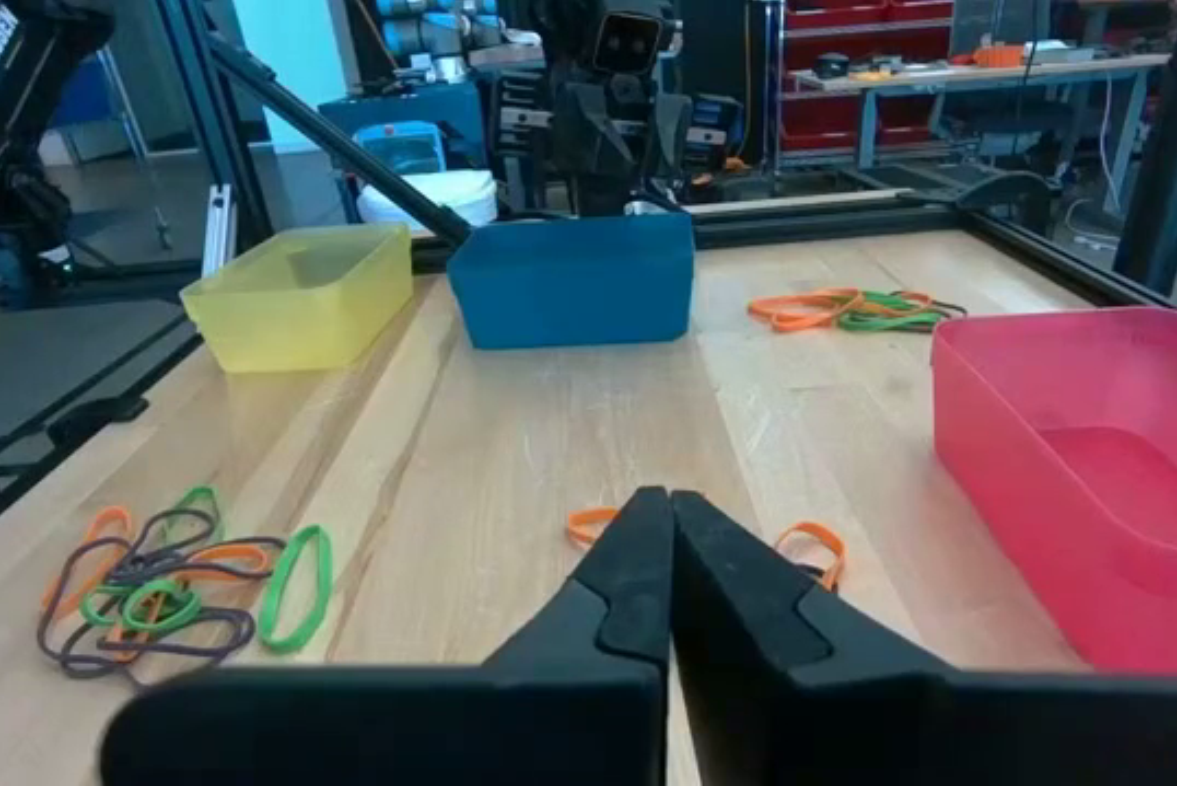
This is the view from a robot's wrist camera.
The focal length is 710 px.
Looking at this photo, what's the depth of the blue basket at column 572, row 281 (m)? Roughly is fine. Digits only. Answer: 0.51
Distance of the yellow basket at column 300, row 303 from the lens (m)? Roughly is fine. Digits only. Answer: 0.51
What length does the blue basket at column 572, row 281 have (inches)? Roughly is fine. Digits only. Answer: 7
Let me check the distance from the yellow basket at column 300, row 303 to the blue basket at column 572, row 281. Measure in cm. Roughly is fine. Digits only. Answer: 20
